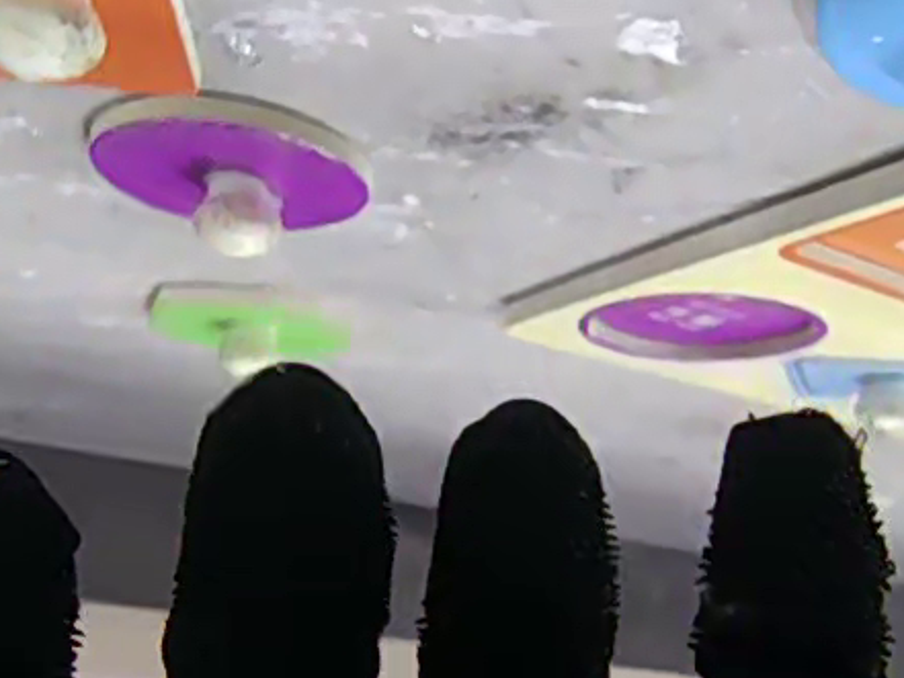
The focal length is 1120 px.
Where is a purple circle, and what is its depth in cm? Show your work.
Location: (158, 156)
Endpoints: (90, 155), (367, 187)
Size in the image = √((367 − 90)² + (187 − 155)²) = 279 px
Physical size ≈ 4.2 cm
Distance from the camera = focal length × physical size ÷ size in the image = 1120 × 4.2 ÷ 279 = 16.9 cm
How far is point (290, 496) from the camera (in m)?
0.09
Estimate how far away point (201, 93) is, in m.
0.15
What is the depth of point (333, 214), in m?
0.18
